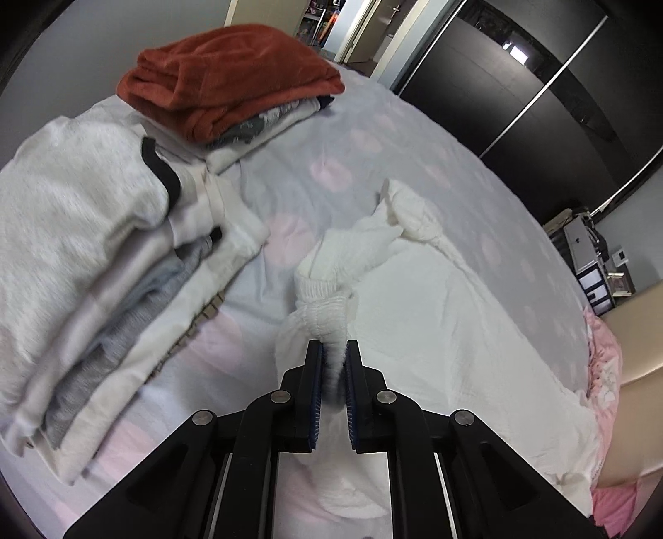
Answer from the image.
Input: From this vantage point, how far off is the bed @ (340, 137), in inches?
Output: 16.2 inches.
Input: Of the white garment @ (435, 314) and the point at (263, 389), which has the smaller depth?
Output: The point at (263, 389).
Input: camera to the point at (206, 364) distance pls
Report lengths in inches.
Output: 7.8 inches.
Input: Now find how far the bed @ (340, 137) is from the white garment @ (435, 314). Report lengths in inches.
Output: 13.5 inches.
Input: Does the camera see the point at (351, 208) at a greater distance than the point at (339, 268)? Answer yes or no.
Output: Yes.
